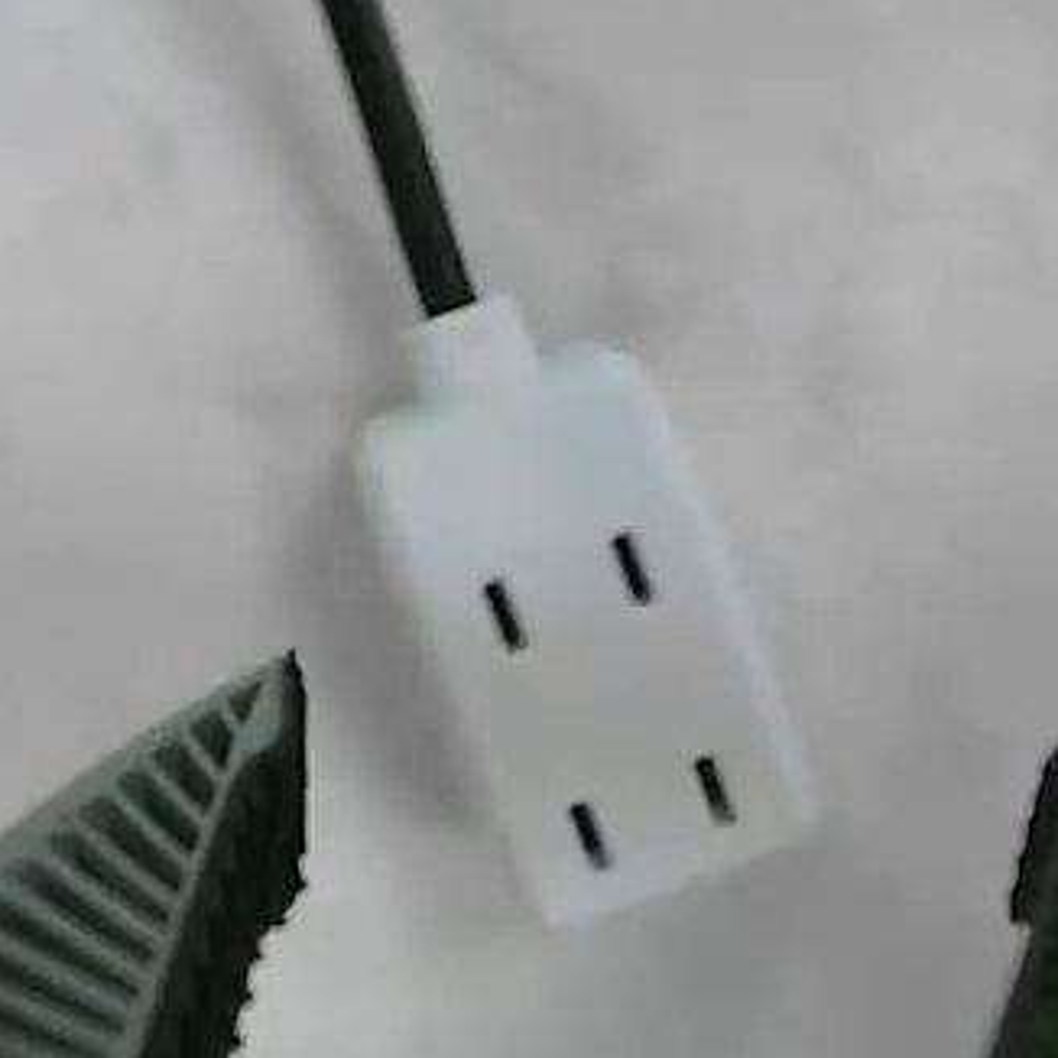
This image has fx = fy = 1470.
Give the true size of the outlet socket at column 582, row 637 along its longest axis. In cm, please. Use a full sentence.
The true length of the outlet socket at column 582, row 637, not its pixel size, is 5.9 cm.
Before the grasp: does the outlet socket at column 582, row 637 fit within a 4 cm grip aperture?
yes
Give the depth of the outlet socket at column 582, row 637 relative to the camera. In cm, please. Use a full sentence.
The photo places the outlet socket at column 582, row 637 at a depth of 13.5 cm.
